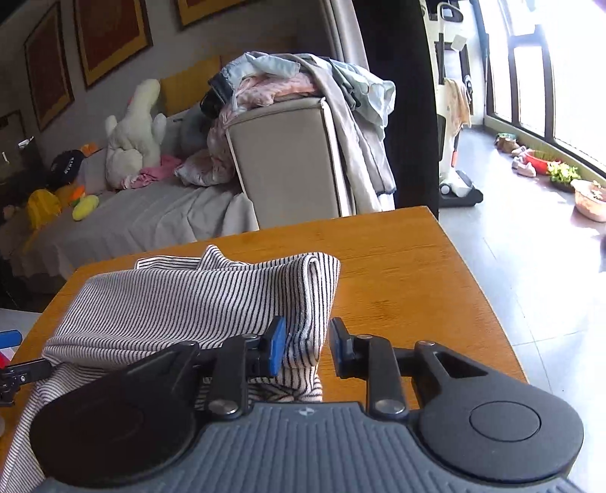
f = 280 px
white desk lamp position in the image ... Not in frame
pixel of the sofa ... [152, 216]
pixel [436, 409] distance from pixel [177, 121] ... 143 centimeters
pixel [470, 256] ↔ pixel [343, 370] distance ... 111 centimeters
